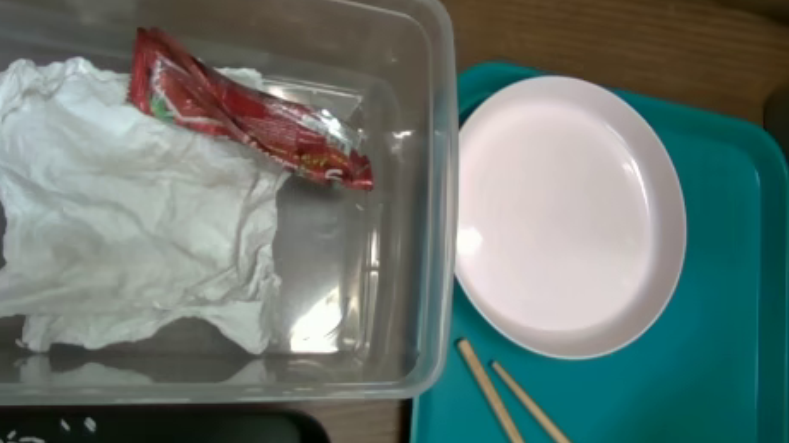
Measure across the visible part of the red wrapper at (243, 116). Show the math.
Actual size: about 13.2 cm
Endpoints: (133, 62), (372, 179)
Size in the image = sqrt((372 - 133)^2 + (179 - 62)^2) = 266 px
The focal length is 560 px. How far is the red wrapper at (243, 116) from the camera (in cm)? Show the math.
Distance from the camera = focal length * actual size / size in the image = 560 * 13.2 / 266 = 27.8 cm
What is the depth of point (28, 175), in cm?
25.7
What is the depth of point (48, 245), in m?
0.273
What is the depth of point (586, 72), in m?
0.406
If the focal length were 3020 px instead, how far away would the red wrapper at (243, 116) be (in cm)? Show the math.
Distance from the camera = focal length * actual size / size in the image = 3020 * 13.2 / 266 = 149.9 cm
